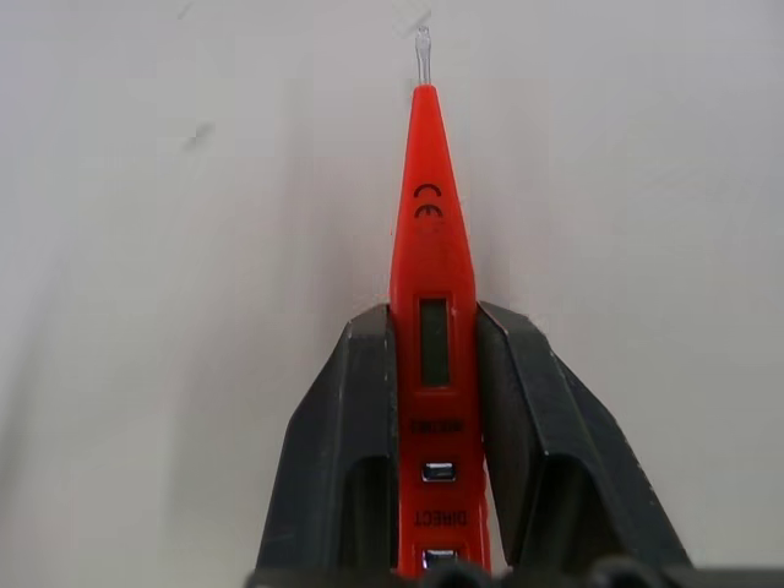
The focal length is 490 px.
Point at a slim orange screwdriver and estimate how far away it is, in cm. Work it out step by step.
Position in the image: (429, 245)
Edges: (416, 86), (442, 551)
Span in the image = √((442 − 416)² + (551 − 86)²) = 466 px
Real span ≈ 8.9 cm
Distance from the camera = focal length × real span ÷ span in the image = 490 × 8.9 ÷ 466 = 9.4 cm
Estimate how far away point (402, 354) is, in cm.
8.4
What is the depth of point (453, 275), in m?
0.086
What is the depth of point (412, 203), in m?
0.091
